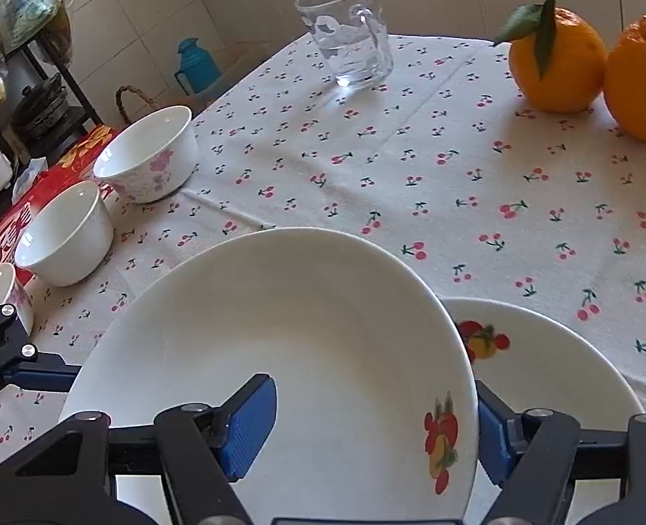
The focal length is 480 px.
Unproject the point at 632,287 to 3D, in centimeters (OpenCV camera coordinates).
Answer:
(16.4, 1.2, 22.4)

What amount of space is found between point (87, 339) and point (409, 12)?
124.8 cm

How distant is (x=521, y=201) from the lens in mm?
293

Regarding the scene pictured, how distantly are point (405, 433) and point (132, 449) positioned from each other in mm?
83

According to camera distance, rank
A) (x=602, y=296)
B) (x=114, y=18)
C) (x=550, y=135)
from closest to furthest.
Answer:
(x=602, y=296) → (x=550, y=135) → (x=114, y=18)

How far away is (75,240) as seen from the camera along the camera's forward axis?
1.253 ft

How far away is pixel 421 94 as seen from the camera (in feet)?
1.35

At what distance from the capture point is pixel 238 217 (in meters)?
0.39

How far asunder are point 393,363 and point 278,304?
5.2cm

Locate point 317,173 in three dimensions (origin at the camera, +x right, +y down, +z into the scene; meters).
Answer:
(-0.005, -0.071, 0.387)

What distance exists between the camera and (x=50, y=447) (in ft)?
0.26

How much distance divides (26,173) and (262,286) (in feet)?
3.93

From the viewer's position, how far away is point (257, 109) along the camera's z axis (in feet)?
1.67

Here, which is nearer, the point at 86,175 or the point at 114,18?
the point at 86,175

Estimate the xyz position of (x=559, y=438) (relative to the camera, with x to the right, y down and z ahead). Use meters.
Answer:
(0.043, 0.032, 0.078)

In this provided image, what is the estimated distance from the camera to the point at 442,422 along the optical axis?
0.415 ft

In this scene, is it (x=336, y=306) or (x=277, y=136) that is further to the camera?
(x=277, y=136)

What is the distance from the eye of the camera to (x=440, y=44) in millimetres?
471

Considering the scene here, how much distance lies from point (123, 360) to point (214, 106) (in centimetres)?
44.1

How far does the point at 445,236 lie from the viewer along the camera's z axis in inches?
11.67

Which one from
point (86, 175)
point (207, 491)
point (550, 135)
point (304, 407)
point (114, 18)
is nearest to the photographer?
point (207, 491)

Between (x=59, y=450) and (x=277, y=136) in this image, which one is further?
(x=277, y=136)

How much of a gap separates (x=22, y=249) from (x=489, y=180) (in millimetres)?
420
